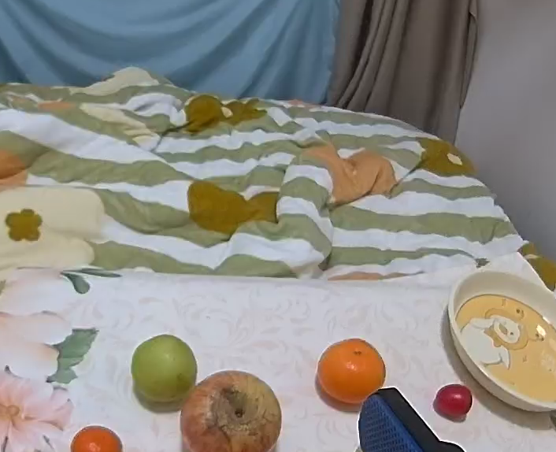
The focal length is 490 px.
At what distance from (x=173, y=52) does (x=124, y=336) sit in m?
1.337

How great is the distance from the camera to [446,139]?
161.0 cm

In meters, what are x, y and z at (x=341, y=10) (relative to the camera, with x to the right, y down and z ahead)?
(0.235, -0.693, 1.469)

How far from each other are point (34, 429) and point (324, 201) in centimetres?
74.0

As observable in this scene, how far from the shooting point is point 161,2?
1.448 m

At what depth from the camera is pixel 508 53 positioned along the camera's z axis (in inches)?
50.06

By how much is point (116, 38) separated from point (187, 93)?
14.78 inches

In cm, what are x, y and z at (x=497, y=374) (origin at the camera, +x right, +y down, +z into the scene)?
(23.3, 14.4, 44.8)

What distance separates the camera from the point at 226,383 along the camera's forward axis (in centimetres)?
32.2

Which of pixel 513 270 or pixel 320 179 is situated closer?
pixel 513 270

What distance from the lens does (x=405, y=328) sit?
1.607ft

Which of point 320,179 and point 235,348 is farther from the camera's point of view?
point 320,179

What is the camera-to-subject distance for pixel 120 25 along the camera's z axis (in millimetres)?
1451

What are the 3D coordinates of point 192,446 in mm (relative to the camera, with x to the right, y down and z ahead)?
(-53, 150, 301)

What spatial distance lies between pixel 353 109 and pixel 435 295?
46.55 inches

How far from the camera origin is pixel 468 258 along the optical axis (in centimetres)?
87.3

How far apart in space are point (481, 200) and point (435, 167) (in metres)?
0.174

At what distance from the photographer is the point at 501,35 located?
1.295m

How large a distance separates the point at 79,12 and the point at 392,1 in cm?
100.6

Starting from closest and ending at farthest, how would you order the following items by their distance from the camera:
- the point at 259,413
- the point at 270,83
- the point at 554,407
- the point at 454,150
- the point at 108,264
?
the point at 259,413
the point at 554,407
the point at 108,264
the point at 454,150
the point at 270,83

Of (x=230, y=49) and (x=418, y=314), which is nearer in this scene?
(x=418, y=314)

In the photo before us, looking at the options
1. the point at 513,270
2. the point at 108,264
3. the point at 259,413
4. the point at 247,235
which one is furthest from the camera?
the point at 247,235

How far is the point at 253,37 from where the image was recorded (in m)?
1.578
